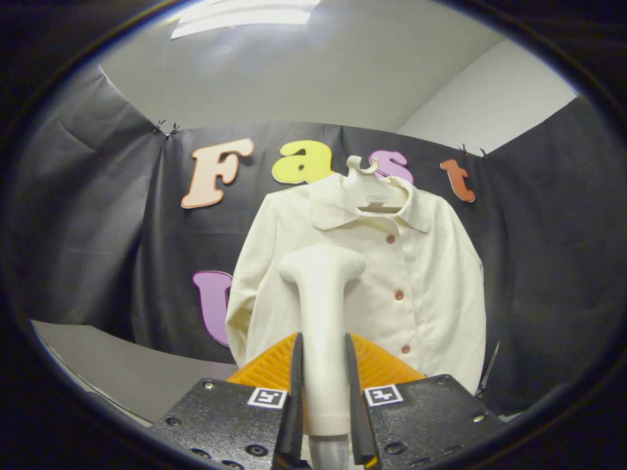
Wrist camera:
distance camera the cream shirt @ x=407, y=273
=> roughly 12.1 inches
What is the Euclidean distance between point x=157, y=285 and the cream shirt @ x=407, y=273?
=> roughly 29.1 inches
Which of these two is further from the camera: point x=206, y=332, point x=269, y=264?
=> point x=206, y=332
How far is it from point x=177, y=352 over to point x=185, y=341?
=> roughly 2.5 inches
